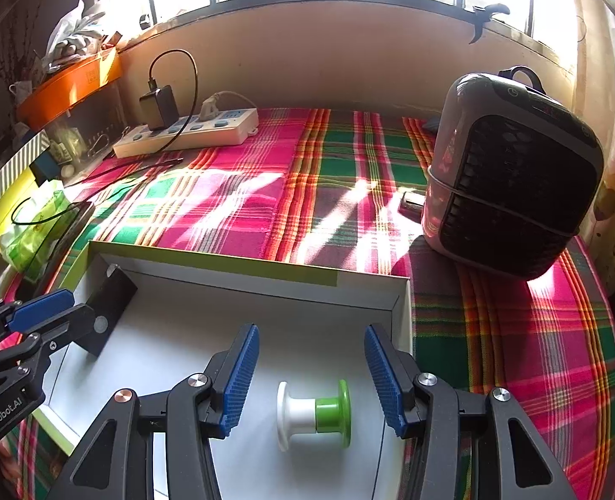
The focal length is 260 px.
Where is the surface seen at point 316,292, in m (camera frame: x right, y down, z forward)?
(0.005, 0.024, 0.148)

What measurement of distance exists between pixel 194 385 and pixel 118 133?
0.603 meters

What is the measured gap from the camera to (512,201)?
0.372 feet

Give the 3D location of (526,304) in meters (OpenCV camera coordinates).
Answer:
(0.168, 0.039, 0.145)

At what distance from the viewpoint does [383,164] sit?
263mm

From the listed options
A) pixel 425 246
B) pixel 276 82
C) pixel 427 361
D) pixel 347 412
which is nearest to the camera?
pixel 347 412

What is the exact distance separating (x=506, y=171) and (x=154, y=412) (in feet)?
0.614

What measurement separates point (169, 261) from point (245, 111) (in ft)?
0.875

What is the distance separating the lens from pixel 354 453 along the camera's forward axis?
0.325 ft

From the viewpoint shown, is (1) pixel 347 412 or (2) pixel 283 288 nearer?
(1) pixel 347 412

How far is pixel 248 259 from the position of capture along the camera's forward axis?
138 mm

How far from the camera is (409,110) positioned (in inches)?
14.86

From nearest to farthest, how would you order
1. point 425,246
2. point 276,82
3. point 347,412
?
point 347,412, point 425,246, point 276,82

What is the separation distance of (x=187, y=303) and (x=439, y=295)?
16.9cm

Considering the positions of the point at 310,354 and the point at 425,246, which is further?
the point at 425,246

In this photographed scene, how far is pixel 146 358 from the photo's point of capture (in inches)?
5.29

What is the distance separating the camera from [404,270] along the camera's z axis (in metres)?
0.172

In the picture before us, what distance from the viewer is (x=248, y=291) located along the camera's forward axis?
0.533 feet

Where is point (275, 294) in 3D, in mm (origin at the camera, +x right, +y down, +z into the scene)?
(-19, 27, 157)

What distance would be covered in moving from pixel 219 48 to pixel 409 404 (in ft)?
1.743

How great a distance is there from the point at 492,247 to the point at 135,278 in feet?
0.858

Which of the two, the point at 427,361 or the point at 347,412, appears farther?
the point at 427,361

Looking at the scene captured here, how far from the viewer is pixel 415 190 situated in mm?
232
